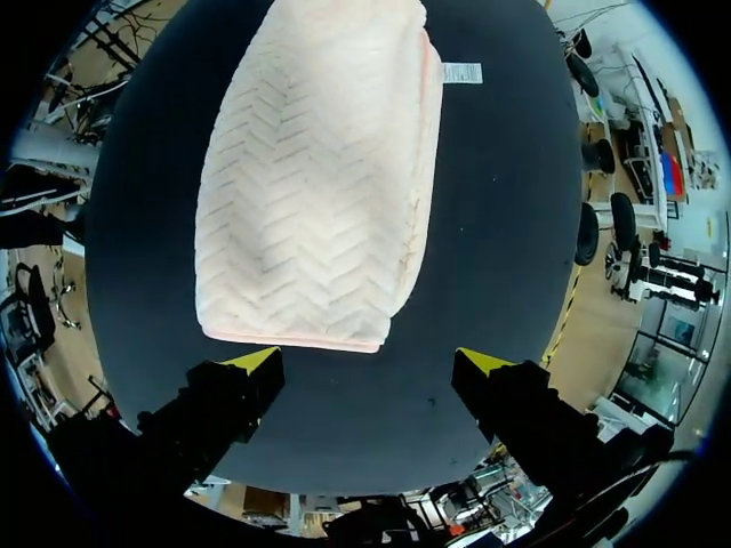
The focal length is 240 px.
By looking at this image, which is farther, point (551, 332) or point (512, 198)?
point (551, 332)

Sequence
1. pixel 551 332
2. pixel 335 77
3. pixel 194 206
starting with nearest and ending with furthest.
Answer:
1. pixel 335 77
2. pixel 194 206
3. pixel 551 332

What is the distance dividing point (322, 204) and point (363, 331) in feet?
0.32

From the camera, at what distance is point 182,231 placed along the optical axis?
6.90 inches

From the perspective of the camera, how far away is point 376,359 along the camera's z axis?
9.15 inches

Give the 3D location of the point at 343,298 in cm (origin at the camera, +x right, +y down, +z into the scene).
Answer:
(-2.0, 2.0, 17.2)

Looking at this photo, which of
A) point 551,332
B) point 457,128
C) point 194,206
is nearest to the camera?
point 194,206

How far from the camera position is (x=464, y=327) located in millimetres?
246

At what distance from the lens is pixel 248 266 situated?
0.509 ft

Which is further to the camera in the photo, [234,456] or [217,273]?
[234,456]

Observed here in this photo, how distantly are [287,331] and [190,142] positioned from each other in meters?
0.21

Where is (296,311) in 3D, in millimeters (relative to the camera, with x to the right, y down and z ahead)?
(-53, 29, 165)

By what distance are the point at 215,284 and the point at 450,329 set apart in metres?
0.23

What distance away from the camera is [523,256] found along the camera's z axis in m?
0.25

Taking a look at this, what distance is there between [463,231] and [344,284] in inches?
5.26

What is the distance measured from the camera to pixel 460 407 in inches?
10.63

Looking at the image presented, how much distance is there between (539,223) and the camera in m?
0.25

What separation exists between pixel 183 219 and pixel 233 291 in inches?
4.11

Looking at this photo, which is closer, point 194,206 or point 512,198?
point 194,206

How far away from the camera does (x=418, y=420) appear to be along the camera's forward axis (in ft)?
0.85

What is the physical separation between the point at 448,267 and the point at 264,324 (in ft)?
0.57

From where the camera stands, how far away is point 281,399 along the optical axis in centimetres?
22.1

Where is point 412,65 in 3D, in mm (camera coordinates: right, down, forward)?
(39, -192, 161)
